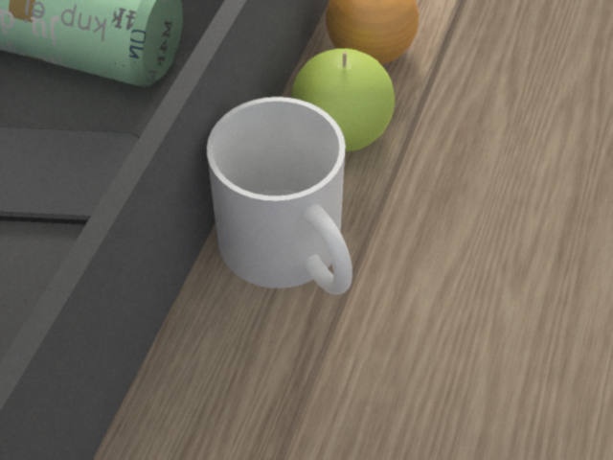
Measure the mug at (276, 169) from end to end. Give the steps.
True size ≈ 10.8 cm
Edge pixels: (272, 98), (284, 286)
Size in the image = √((284 − 272)² + (286 − 98)²) = 188 px
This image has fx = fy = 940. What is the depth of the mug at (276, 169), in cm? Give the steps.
Depth = focal length × true size ÷ size in the image = 940 × 10.8 ÷ 188 = 54.0 cm
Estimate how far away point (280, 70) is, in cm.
62.6
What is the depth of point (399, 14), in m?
0.622
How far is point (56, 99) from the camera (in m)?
0.639
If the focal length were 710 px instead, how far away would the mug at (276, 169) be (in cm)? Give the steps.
Depth = focal length × true size ÷ size in the image = 710 × 10.8 ÷ 188 = 40.8 cm
